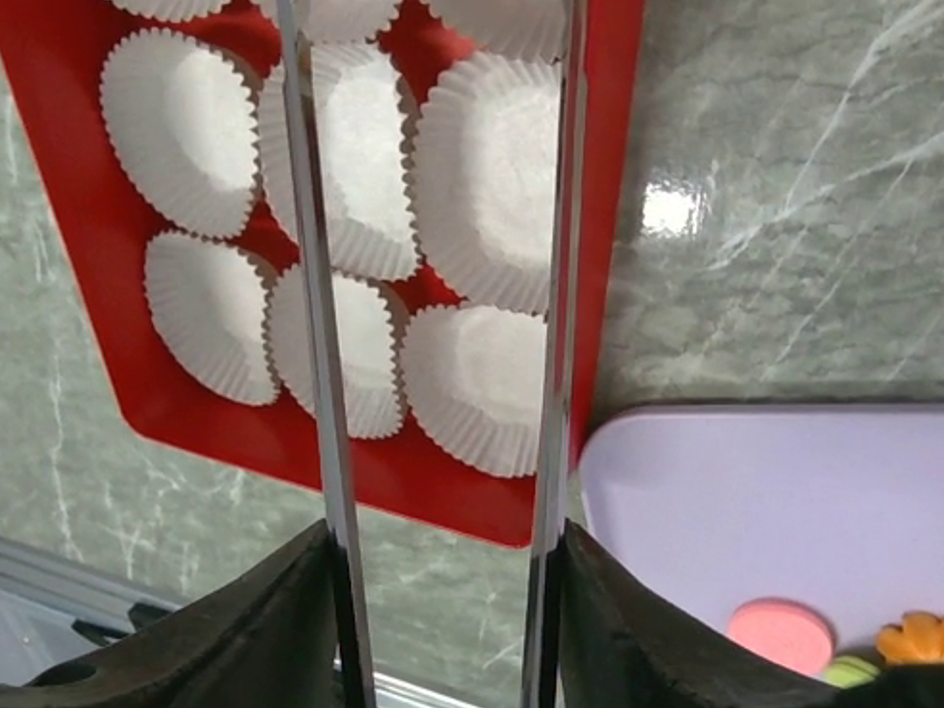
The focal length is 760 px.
[request] If the robot's leftward approach in the camera view was meant to end in line with the small orange cookie at (925, 639), which error did it make, stopped short or overshot?
[reply] overshot
[request] Is the claim 'the pink cookie at (785, 632) is not on the left side of the photo' correct?
[reply] yes
